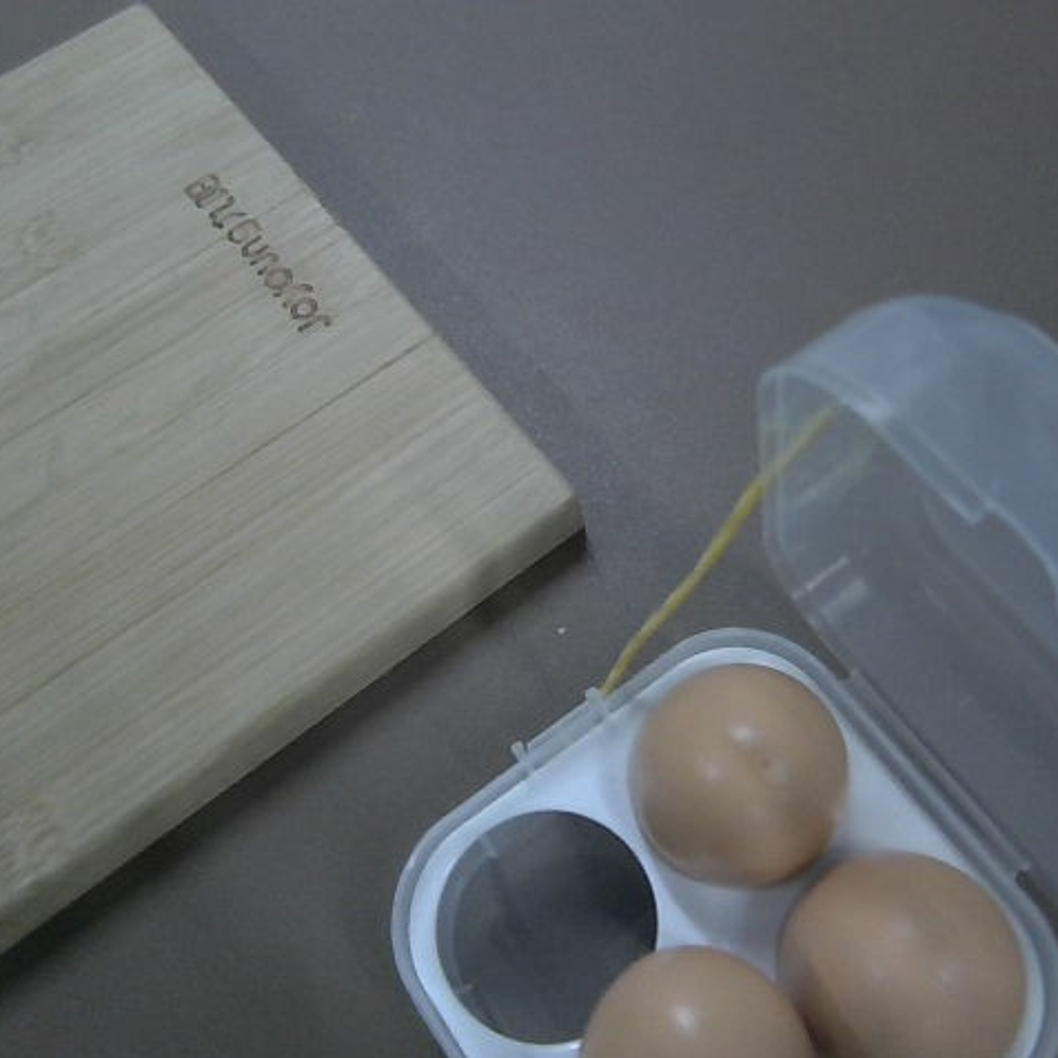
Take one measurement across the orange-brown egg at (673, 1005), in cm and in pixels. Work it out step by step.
True size ≈ 3.2 cm
Edges: (597, 1005), (790, 1005)
Size in pixels = 790 - 597 = 193 px
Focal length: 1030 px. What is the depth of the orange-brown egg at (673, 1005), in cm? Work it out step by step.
Distance from the camera = focal length · true size / size in pixels = 1030 · 3.2 / 193 = 17.1 cm
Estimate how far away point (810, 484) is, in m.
0.18
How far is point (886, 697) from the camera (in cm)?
20.8
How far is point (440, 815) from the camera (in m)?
0.24
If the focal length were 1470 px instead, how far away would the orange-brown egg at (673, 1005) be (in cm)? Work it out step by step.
Distance from the camera = focal length · true size / size in pixels = 1470 · 3.2 / 193 = 24.4 cm
